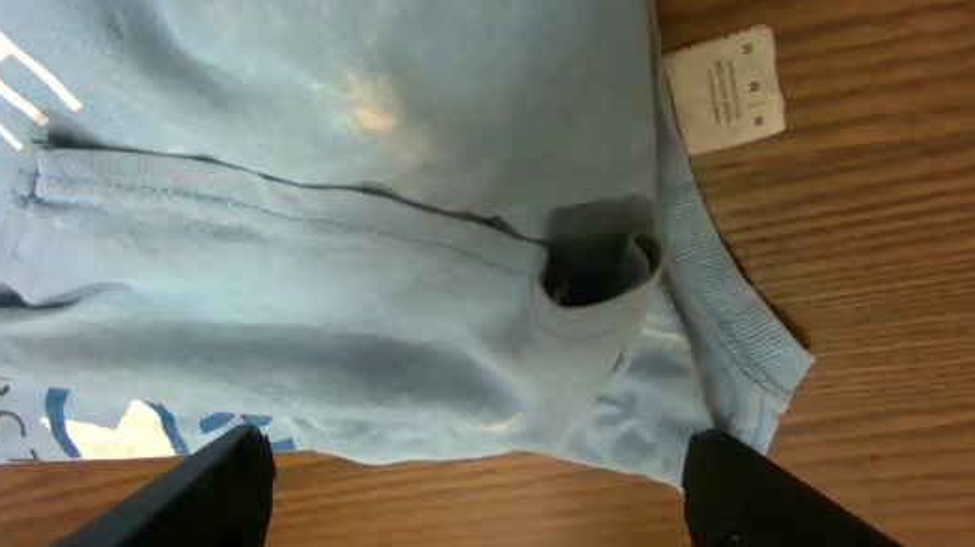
Check whether the small white label near <725, 88> measures more than 10 millimeters from side to side.
(A) No (B) Yes
Answer:
(B)
Say the depth of the small white label near <725, 88>.
(A) 70 millimeters (B) 138 millimeters
Answer:
(B)
